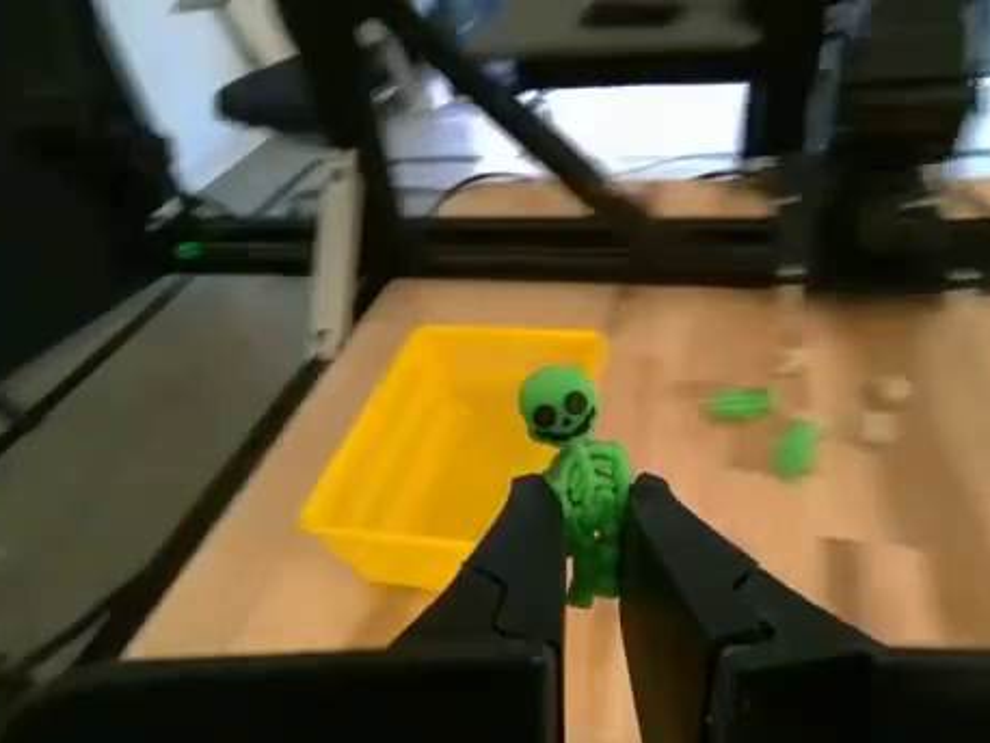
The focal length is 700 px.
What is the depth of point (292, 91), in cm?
209.5
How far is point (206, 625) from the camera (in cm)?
33.3
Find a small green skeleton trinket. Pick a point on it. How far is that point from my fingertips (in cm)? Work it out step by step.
Where the fingertips would meet: pixel (606, 507), depth: about 10.9 cm
Small green skeleton trinket: pixel (569, 441), depth: about 10.8 cm
Forward = object depth - fingertip depth = 10.8 - 10.9 = -0.1 cm
Right of the fingertips: about -0.6 cm
Down from the fingertips: about -1.0 cm
Straight-line distance = sqrt(forward^2 + right^2 + down^2) = sqrt((-0.1)^2 + (-0.6)^2 + (-1.0)^2) = 1.2 cm
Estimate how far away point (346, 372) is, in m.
0.478
